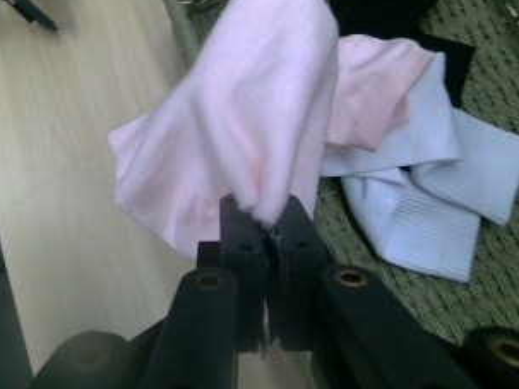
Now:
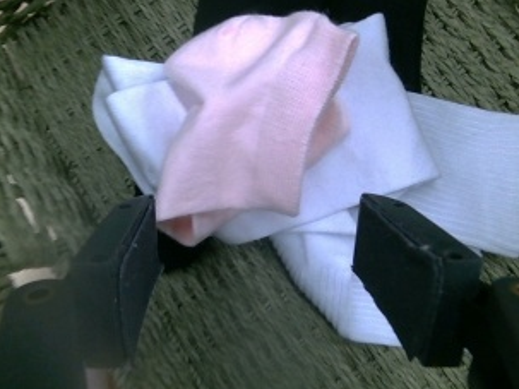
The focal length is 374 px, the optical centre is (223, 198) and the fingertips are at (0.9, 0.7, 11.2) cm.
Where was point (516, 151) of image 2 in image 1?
[515, 158]
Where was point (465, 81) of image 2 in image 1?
[490, 109]
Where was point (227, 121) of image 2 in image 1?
[346, 90]
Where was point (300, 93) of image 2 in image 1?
[394, 81]
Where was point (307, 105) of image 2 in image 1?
[397, 88]
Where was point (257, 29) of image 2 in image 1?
[369, 44]
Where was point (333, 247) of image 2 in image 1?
[384, 191]
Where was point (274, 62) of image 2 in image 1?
[381, 62]
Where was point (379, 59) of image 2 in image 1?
[438, 79]
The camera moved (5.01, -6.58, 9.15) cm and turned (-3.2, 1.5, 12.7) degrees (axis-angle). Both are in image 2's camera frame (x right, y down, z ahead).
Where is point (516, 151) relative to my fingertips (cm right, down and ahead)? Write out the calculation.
In image 1: (515, 158)
Lens distortion: small
Corrected for the turn = (515, 158) rotated by (3.2, -1.5, -12.7) degrees = (485, 76)
Disparity in y = 76 - 151 = -75 px
Pixels from centre = 76 - 198 = -122 px
Depth = (focal length · move down - pixels from centre · move ahead) / disparity = (374 · (-6.58) - (-122) · 9.15) / (-75) = (-2460.92 - (-1116.3)) / (-75) = -1344.62 / (-75) = 17.9 cm
Right of the camera ≈ 14.2 cm
Down from the camera ≈ -2.3 cm
Offset = (right, down, depth) - fingertips = (14.2, -2.3, 17.9) - (0.9, 0.7, 11.2) = (13.3, -3.0, 6.7) cm
Between the fingers? no
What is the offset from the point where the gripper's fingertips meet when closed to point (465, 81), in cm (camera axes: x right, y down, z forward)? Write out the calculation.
In image 1: (490, 109)
Lens distortion: small
Corrected for the turn = (490, 109) rotated by (3.2, -1.5, -12.7) degrees = (452, 33)
Disparity in y = 33 - 81 = -48 px
Pixels from centre = 33 - 198 = -165 px
Depth = (focal length · move down - pixels from centre · move ahead) / disparity = (374 · (-6.58) - (-165) · 9.15) / (-48) = (-2460.92 - (-1509.75)) / (-48) = -951.17 / (-48) = 19.8 cm
Right of the camera = (x - centre x) · depth / focal length = (465 - 223) · 19.8 / 374 = 12.8 cm
Down from the camera = (y - centre y) · depth / focal length = (81 - 198) · 19.8 / 374 = -6.2 cm
Offset = (right, down, depth) - fingertips = (12.8, -6.2, 19.8) - (0.9, 0.7, 11.2) = (11.9, -6.9, 8.6) cm
Between the fingers? no
